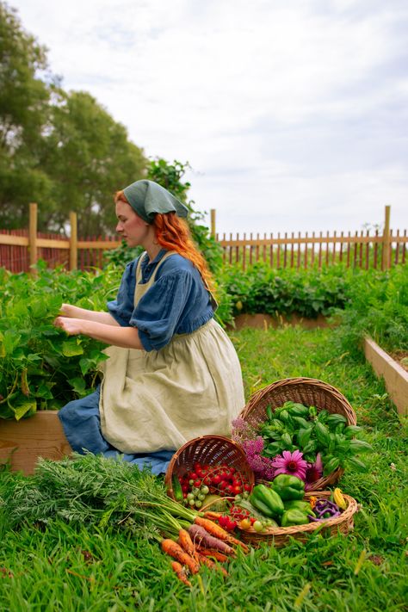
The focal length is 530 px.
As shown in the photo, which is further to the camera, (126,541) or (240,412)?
(240,412)

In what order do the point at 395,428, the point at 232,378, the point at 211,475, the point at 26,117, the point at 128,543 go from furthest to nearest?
the point at 26,117, the point at 395,428, the point at 232,378, the point at 211,475, the point at 128,543

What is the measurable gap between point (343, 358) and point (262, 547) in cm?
347

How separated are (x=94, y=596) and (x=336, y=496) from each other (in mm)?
1023

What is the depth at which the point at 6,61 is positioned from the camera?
22109 millimetres

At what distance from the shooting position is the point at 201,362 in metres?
2.81

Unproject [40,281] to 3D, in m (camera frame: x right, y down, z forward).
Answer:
(-1.21, -0.18, 3.96)

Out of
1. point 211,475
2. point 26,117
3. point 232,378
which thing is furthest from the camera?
point 26,117

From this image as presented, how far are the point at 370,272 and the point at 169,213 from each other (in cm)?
554

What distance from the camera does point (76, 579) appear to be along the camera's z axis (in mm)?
1779

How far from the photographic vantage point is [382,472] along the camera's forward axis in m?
2.69

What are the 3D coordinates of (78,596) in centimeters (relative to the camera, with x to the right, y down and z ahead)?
(-40, 92, 169)

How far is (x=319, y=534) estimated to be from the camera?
6.32 feet

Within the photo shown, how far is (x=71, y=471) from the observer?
7.09 ft

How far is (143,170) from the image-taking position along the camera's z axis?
31.0 m

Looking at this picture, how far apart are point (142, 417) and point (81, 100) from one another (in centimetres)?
2719

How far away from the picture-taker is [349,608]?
65.9 inches

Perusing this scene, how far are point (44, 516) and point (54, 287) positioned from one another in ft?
7.26

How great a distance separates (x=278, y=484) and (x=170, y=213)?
146 cm

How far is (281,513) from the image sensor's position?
82.3 inches

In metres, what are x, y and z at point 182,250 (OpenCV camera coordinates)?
(-0.11, -0.29, 2.78)

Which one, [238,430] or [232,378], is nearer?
[238,430]

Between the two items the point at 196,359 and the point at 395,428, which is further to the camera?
the point at 395,428
